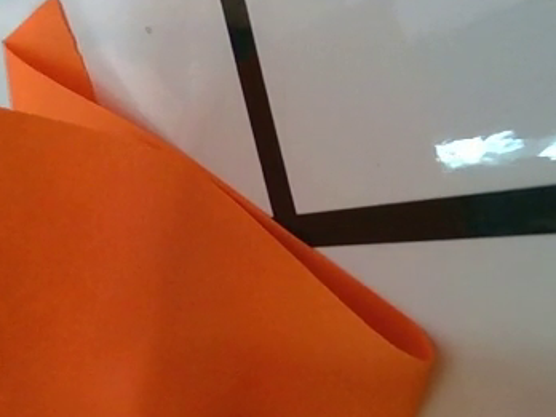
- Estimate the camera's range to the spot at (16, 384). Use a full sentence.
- The spot at (16, 384) sits 0.086 m from the camera.
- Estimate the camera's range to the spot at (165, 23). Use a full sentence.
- The spot at (165, 23) sits 0.082 m from the camera.
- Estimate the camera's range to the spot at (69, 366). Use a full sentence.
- The spot at (69, 366) sits 0.088 m from the camera.
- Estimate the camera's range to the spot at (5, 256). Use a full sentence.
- The spot at (5, 256) sits 0.081 m from the camera.
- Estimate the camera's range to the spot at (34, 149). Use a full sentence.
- The spot at (34, 149) sits 0.079 m from the camera.
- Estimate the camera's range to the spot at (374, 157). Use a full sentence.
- The spot at (374, 157) sits 0.064 m from the camera.
